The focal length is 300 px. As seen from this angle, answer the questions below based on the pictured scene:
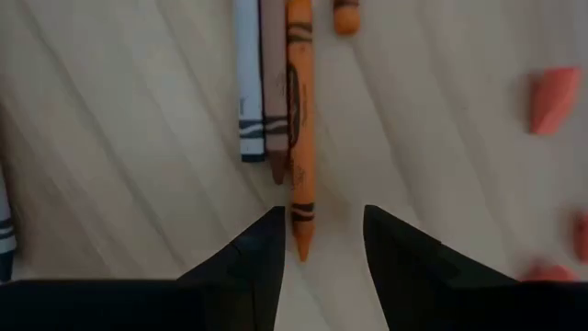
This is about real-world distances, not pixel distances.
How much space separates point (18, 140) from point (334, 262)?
0.397 feet

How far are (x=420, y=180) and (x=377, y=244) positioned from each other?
0.127 ft

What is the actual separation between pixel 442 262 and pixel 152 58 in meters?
0.11

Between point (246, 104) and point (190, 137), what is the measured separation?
0.02 metres

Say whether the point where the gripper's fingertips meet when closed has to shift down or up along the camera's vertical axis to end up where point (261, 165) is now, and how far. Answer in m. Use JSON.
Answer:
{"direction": "up", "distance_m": 0.019}

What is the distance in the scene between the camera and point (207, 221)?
4.36 inches

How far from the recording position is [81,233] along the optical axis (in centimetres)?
10.7

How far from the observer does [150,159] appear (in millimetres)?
106

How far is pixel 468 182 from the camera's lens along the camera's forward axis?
0.12 m

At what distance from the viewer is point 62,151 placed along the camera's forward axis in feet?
0.34

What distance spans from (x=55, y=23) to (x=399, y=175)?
0.427ft

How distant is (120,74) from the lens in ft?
0.33

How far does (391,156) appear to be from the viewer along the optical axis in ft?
0.37

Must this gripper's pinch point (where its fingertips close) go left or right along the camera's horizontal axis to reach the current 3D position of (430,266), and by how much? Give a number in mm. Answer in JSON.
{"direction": "right", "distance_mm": 18}

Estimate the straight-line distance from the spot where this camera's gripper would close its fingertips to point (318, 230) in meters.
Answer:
0.008

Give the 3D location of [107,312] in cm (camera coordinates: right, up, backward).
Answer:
(-2.3, -1.8, -3.6)

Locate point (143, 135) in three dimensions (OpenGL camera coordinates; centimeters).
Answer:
(-5.4, 1.1, -10.5)

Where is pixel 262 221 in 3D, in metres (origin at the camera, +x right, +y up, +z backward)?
(-0.010, -0.016, -0.090)

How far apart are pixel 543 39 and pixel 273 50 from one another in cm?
10.2

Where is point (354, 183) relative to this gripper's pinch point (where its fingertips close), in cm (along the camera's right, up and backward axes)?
(1.1, 1.2, -0.4)

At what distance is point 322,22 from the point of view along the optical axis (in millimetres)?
104

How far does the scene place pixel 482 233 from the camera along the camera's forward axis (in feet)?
0.40
